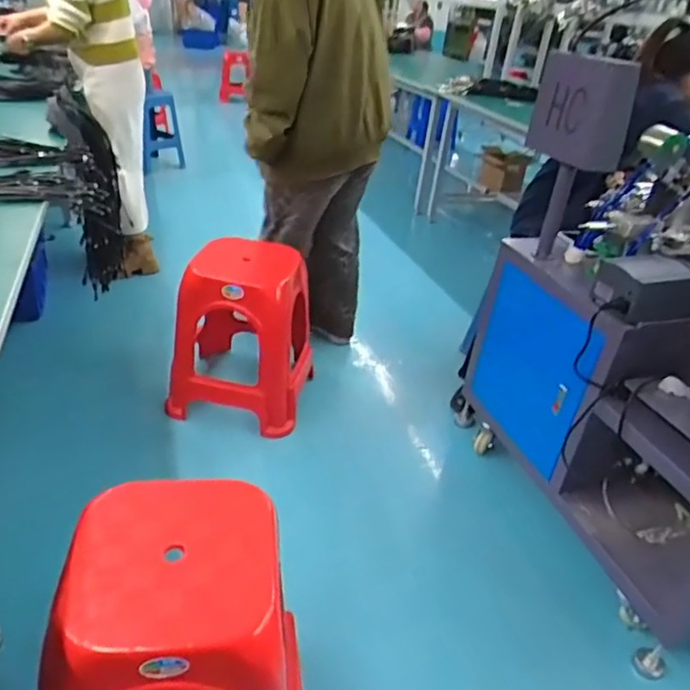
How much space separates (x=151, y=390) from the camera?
2012 mm

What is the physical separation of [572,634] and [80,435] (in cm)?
148.1

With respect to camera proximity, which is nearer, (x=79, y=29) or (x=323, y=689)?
(x=323, y=689)

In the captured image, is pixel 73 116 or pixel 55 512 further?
pixel 73 116

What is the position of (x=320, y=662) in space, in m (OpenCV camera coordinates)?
(-0.070, 0.918, 1.680)

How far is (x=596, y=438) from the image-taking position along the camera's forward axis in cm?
136.3

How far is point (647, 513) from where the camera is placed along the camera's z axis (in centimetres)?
152.0

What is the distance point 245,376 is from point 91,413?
1.801ft

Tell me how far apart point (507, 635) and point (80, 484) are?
125.7cm

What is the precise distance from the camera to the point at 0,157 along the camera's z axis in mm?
1445

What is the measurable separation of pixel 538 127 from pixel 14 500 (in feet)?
5.630

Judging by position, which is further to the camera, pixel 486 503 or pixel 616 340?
pixel 486 503

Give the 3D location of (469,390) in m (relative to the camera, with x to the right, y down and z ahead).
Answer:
(0.404, 0.149, 1.882)

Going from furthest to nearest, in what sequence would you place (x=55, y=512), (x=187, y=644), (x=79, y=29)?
(x=79, y=29) > (x=55, y=512) > (x=187, y=644)

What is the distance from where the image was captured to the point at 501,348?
1.662 metres

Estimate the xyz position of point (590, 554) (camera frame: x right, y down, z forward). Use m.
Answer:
(0.611, 0.523, 1.452)

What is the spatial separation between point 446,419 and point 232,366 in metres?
0.807

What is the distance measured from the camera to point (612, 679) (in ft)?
4.481

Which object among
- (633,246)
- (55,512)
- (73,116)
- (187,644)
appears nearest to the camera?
(187,644)

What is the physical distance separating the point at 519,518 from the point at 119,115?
7.391 ft

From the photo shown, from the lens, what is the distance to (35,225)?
1.136 meters

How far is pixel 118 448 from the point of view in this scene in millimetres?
1793

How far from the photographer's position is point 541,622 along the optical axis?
1495 mm
